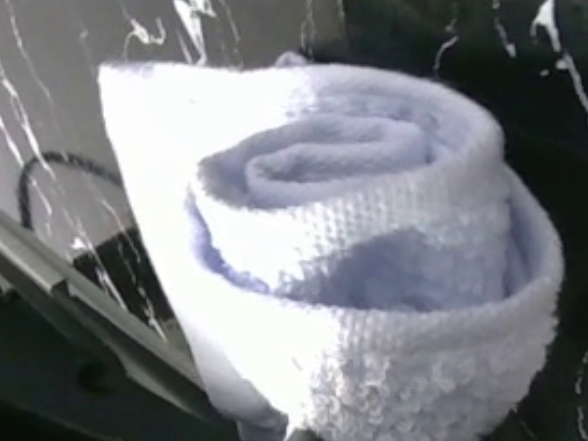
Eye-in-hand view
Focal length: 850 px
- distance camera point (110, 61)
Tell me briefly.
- In this image, the depth of point (110, 61) is roughly 23.7cm.
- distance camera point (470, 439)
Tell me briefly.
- In this image, the depth of point (470, 439) is roughly 10.9cm.
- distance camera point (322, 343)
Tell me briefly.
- In this image, the depth of point (322, 343) is roughly 10.3cm.
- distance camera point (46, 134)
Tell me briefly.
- In this image, the depth of point (46, 134) is roughly 32.3cm.
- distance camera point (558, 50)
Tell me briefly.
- In this image, the depth of point (558, 50) is roughly 10.9cm.
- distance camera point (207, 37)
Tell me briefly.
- In this image, the depth of point (207, 37) is roughly 18.7cm.
